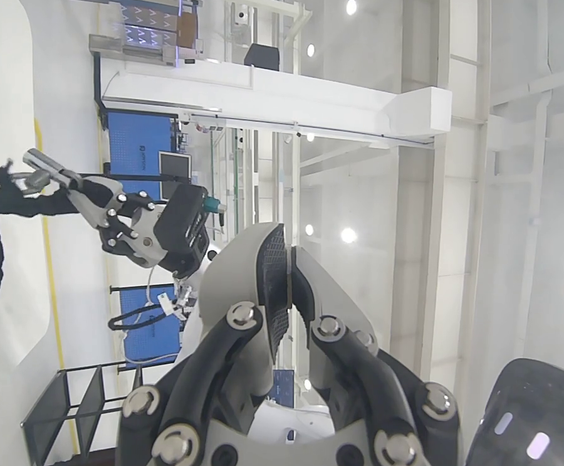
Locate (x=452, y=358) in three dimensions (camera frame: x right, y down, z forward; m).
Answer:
(2.426, 1.783, 4.072)

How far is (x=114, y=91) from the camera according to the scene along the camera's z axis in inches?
140.42

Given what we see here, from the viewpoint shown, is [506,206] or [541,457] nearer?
[541,457]

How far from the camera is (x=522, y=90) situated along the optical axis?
3.496 m

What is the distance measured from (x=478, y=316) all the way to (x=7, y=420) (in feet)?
16.353

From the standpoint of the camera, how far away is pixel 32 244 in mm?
535

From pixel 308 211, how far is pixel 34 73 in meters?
4.363

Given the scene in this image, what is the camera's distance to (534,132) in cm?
343.9

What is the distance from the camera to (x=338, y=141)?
5140 mm

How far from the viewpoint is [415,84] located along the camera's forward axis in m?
4.202

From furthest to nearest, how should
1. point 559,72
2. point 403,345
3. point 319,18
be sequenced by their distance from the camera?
point 319,18
point 403,345
point 559,72

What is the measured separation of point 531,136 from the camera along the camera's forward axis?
136.61 inches

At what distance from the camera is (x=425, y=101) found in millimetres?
3668

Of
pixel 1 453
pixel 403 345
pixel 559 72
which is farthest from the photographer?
pixel 403 345

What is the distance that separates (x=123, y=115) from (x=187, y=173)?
199.2 cm

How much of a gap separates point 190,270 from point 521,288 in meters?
4.533

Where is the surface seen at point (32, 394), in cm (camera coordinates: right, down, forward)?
(-171.4, 109.9, 191.8)

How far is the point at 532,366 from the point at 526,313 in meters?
4.195

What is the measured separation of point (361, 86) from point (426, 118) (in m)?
1.399

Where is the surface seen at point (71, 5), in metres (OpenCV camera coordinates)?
(-2.056, -2.226, 2.860)

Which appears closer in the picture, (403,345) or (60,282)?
(60,282)

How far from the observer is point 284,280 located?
0.124 meters

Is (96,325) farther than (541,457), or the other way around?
(96,325)
